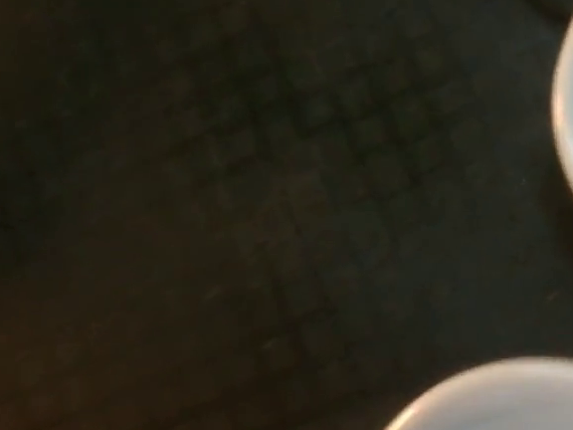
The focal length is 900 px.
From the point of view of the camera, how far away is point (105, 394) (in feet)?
0.761

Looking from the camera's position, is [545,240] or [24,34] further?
[24,34]

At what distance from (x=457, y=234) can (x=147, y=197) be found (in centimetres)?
8.0

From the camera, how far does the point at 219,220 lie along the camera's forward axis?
0.228m

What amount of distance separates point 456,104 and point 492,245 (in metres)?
0.035

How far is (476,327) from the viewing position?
0.204m

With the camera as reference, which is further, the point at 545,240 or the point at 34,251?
the point at 34,251

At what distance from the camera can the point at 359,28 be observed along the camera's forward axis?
222mm

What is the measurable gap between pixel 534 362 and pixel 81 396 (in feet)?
0.377

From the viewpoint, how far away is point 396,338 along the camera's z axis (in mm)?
210

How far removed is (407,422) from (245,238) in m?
0.062

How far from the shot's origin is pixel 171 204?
0.763 ft

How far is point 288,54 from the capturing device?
227 millimetres

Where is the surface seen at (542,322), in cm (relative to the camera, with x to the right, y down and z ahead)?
(5.7, 2.4, 19.9)

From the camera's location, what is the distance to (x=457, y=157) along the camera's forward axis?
0.689ft

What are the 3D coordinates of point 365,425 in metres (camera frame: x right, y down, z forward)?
(0.018, 0.048, 0.210)

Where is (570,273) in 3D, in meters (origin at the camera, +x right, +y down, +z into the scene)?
(0.064, 0.013, 0.199)

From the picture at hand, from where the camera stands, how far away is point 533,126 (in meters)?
0.205

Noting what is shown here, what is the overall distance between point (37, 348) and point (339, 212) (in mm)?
86

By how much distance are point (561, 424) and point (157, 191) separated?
0.114 metres
